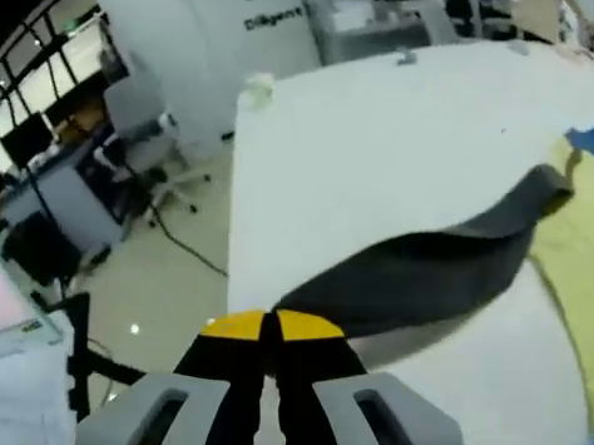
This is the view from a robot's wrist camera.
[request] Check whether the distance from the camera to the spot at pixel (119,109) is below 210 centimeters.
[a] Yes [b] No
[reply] a
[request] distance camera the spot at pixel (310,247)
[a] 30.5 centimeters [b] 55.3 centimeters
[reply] a
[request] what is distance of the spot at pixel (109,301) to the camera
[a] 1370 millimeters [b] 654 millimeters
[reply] a
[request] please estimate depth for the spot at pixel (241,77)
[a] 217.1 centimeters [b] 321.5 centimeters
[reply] a
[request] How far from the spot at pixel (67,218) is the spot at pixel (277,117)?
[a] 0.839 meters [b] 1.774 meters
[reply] b
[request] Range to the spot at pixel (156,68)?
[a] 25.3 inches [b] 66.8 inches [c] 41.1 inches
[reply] b
